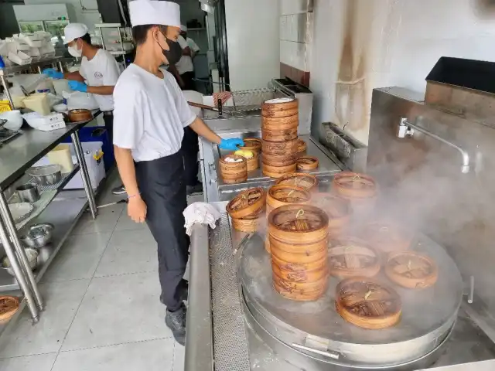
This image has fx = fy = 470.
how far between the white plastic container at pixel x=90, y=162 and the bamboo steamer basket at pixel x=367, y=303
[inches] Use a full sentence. A string stretched from the white plastic container at pixel x=90, y=162 to the bamboo steamer basket at pixel x=367, y=303 would measure 121.9in.
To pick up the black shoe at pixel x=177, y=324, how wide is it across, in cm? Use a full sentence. Width-wise, the black shoe at pixel x=177, y=324 comes in at 9.4cm.
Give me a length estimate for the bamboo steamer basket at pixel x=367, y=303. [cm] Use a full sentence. Measured along its longest side, the bamboo steamer basket at pixel x=367, y=303 is about 19.7cm.
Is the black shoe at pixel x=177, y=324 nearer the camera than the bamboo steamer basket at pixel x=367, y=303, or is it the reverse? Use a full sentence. Of the two, the black shoe at pixel x=177, y=324 and the bamboo steamer basket at pixel x=367, y=303, the one nearest the camera is the bamboo steamer basket.
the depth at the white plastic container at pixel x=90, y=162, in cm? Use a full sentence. The distance between the lens and the white plastic container at pixel x=90, y=162 is 392.3cm.
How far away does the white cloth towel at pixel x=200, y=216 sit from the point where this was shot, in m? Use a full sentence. Relative to the camera, the white cloth towel at pixel x=200, y=216 sits at a depth of 1.861m.
